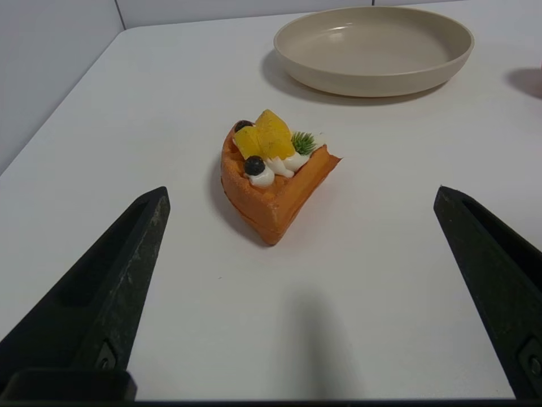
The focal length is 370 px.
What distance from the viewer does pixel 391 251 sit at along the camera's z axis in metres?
0.224

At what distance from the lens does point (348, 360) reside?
0.588 feet

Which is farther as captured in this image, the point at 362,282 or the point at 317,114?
the point at 317,114

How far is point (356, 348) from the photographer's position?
184 millimetres

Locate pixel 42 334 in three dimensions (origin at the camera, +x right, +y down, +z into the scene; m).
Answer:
(-0.042, 0.024, 0.067)

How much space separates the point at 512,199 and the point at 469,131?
0.086 meters

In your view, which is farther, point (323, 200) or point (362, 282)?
point (323, 200)

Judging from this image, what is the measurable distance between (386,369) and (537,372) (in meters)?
0.110

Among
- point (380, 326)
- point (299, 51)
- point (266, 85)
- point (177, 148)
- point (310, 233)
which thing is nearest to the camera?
point (380, 326)

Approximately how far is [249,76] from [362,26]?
0.601 feet

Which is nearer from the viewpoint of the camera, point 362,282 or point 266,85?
point 362,282

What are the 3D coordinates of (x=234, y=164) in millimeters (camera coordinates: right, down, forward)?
(-23, -25, 234)

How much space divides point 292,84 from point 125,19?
1.176 feet

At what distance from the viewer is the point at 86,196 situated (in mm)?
285

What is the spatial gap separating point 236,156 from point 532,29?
0.459m

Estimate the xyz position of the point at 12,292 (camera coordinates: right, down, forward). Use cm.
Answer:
(-16.0, 5.5, 22.3)

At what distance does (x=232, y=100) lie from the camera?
1.257ft

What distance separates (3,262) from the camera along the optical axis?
0.241 meters

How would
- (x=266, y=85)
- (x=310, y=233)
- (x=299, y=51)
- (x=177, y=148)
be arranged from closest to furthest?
(x=310, y=233) → (x=177, y=148) → (x=266, y=85) → (x=299, y=51)

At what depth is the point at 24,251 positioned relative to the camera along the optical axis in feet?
0.812

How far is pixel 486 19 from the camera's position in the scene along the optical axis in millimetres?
497

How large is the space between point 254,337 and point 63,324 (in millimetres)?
136

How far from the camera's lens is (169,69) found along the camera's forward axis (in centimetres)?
45.4
